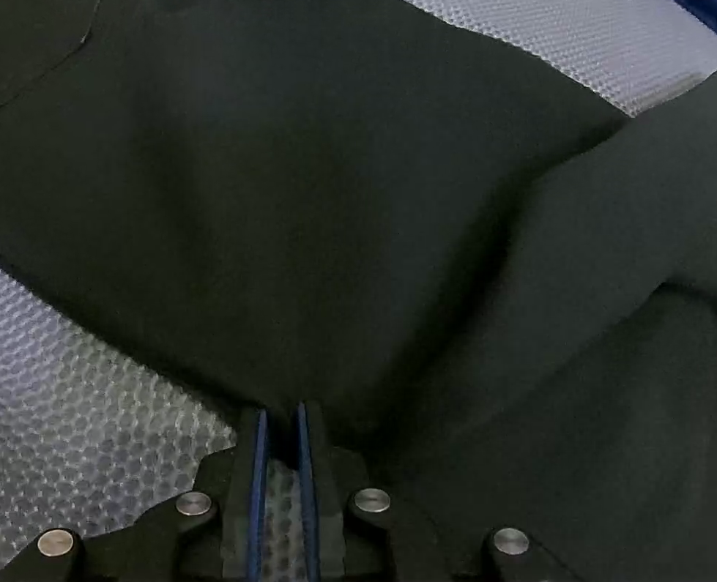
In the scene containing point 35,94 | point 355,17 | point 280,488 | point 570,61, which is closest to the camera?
point 280,488

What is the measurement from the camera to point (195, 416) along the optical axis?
0.401 ft

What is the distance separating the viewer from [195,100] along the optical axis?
0.159 m

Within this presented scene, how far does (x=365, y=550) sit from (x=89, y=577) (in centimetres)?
4.8

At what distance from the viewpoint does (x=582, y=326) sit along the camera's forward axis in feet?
0.447

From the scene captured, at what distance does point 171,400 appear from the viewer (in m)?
0.124

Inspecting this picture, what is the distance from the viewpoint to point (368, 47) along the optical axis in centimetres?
18.4

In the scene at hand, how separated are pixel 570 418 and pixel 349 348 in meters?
0.075

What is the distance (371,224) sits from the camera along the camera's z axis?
5.76 inches

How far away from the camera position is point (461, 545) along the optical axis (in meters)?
0.072

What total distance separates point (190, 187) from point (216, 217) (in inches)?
0.64

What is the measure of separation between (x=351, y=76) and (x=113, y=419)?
0.159 metres

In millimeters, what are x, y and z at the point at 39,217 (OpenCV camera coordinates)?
(-116, -28, 135)

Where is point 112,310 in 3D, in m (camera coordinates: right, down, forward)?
(-0.077, 0.006, 0.128)

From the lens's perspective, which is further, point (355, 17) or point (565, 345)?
point (355, 17)

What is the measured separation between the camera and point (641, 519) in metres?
0.117

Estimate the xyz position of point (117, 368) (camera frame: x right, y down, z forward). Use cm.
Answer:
(-7.5, 2.5, 12.6)

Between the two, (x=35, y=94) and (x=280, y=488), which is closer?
(x=280, y=488)

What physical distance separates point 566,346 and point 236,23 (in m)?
0.194

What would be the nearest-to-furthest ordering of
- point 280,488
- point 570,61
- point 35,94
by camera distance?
point 280,488, point 35,94, point 570,61

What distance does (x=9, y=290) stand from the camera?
0.432 ft

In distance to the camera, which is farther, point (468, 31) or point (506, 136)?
point (468, 31)
